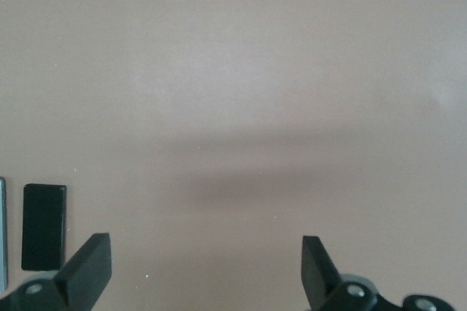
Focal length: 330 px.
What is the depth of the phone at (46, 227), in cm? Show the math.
True size ≈ 7.6 cm
Opposite edges: (23, 227), (65, 228)
Apparent size = √((65 - 23)² + (228 - 227)²) = 42 px
Depth = focal length × true size / apparent size = 330 × 7.6 / 42 = 59.7 cm
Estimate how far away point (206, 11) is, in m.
0.561
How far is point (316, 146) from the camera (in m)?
0.582
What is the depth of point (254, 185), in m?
0.584
